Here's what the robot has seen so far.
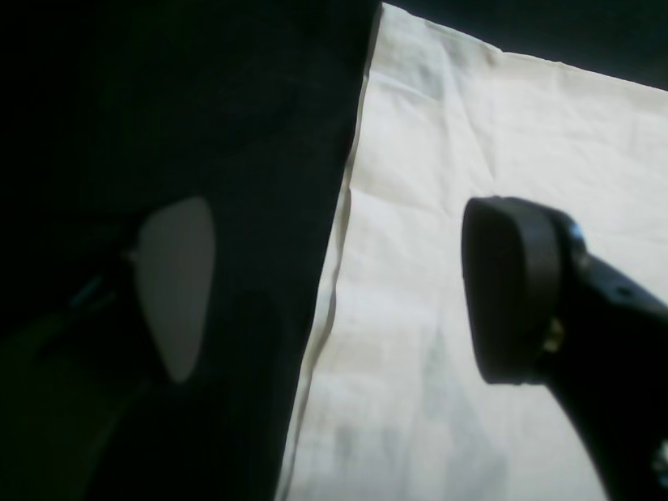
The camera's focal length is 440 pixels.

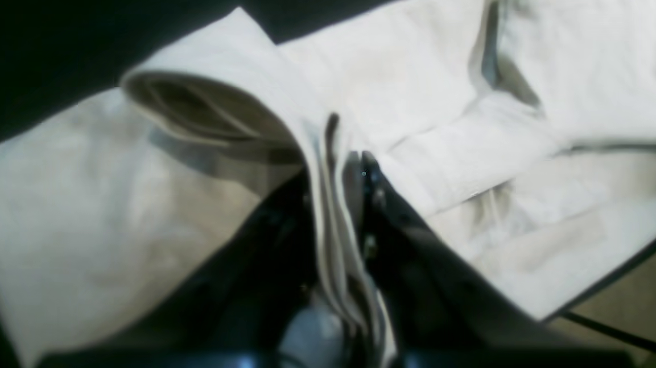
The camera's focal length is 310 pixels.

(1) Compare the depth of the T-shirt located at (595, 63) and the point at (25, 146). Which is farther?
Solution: It would be the T-shirt located at (595, 63).
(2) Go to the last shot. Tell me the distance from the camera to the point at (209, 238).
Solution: Roughly 13.3 centimetres from the viewpoint.
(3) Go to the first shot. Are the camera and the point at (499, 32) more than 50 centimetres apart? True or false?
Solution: False
